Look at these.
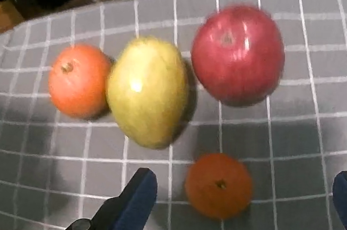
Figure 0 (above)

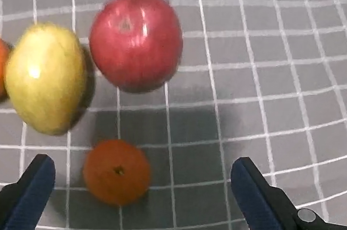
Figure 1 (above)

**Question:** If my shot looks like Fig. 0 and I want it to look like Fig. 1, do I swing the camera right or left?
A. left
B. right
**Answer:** B. right

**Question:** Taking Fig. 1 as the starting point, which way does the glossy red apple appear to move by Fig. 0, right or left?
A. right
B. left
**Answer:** A. right

